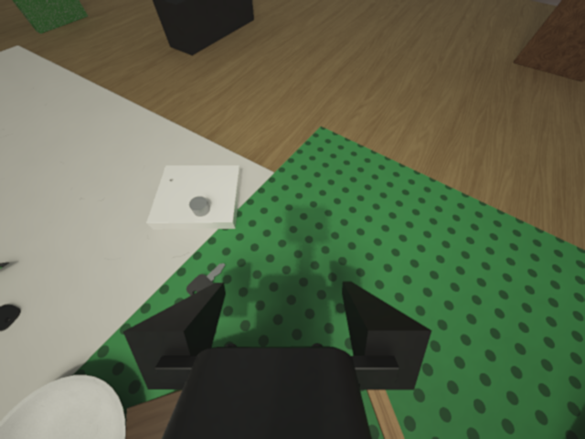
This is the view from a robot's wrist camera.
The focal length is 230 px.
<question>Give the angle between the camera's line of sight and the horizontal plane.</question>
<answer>60°.</answer>
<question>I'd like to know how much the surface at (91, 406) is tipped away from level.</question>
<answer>12°.</answer>
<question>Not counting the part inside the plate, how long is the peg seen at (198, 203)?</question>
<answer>1.2 cm.</answer>
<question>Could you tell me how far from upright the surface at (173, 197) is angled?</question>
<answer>90°.</answer>
